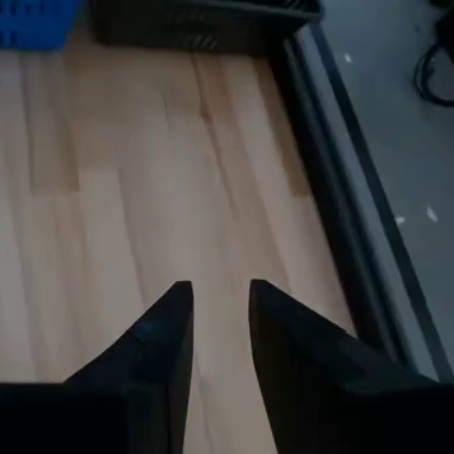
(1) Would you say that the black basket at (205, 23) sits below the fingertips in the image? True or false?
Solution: False
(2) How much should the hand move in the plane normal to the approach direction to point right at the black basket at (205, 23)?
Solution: Right by 0.4 centimetres; up by 8.4 centimetres
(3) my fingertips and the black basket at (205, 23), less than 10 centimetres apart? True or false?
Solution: False
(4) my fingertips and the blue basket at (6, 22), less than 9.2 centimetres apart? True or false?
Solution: False
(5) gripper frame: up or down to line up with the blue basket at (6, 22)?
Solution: Up
